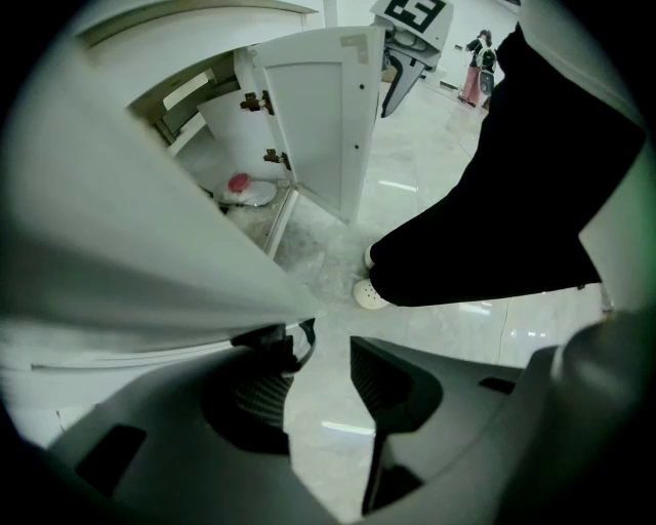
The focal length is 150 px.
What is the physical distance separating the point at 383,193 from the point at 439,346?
0.795m

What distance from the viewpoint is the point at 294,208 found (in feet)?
2.470

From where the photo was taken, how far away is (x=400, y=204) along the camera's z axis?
743 mm

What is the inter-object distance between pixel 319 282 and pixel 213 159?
2.557 ft

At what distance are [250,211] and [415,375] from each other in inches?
23.28

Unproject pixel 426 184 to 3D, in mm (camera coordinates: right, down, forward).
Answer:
(606, -476, 788)

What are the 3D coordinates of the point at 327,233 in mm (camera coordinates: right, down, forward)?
(0, -133, 706)

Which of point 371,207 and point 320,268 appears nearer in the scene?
point 320,268

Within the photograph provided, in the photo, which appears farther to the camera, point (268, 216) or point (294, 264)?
point (294, 264)

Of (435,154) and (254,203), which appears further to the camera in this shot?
(435,154)

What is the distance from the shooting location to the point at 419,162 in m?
0.850

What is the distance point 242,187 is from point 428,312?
2.957ft

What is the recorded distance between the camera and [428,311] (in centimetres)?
58.5

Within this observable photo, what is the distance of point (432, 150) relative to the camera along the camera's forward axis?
904 millimetres

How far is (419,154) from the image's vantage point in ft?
2.886

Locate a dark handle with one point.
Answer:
(280, 342)

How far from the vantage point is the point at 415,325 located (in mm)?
572

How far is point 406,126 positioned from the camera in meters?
1.010
